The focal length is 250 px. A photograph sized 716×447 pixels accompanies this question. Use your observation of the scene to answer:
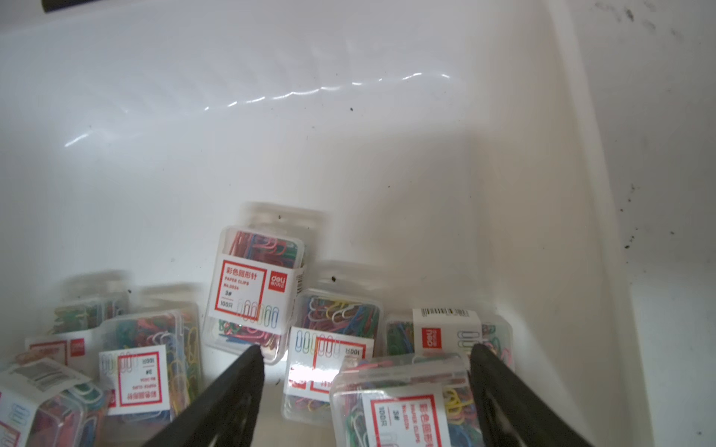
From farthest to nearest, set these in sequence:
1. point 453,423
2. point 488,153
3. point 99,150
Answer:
point 99,150, point 488,153, point 453,423

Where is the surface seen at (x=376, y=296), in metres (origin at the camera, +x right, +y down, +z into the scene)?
(0.009, 0.047, 0.163)

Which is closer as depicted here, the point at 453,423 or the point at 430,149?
the point at 453,423

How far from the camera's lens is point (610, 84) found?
16.8 centimetres

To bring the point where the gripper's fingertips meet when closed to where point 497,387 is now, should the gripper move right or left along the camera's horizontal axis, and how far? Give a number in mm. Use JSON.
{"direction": "right", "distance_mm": 42}

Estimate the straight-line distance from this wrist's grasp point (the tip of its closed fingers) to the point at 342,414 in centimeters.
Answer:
4.6

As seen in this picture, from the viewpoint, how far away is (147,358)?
0.15 meters

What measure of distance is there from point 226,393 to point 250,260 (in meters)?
0.08

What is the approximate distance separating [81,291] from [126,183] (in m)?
0.08

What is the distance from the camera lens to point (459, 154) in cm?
16.5

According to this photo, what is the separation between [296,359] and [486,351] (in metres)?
0.10

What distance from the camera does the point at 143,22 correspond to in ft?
0.41

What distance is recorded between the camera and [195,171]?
0.18 metres

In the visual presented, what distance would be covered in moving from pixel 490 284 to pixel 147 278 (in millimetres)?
237

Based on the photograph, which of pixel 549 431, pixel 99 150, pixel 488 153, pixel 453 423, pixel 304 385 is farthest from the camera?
pixel 99 150

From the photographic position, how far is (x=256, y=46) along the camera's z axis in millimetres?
141

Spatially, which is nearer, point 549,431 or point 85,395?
point 549,431

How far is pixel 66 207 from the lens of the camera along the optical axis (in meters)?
0.19

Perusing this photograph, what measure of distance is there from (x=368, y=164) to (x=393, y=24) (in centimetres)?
7.4

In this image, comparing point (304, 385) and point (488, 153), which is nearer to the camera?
point (304, 385)

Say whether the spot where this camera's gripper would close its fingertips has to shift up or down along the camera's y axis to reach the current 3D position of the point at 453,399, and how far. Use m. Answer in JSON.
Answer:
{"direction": "down", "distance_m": 0.027}

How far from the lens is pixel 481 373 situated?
91 mm

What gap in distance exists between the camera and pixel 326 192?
17.2cm

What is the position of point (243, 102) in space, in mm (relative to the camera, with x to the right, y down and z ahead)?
(-83, -76, 174)

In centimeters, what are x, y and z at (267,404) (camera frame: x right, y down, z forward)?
(-6.4, 11.6, 16.8)

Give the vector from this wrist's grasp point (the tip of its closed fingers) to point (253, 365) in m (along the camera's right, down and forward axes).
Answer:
(-0.040, -0.001, -0.005)

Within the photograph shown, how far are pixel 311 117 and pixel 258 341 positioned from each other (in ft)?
0.45
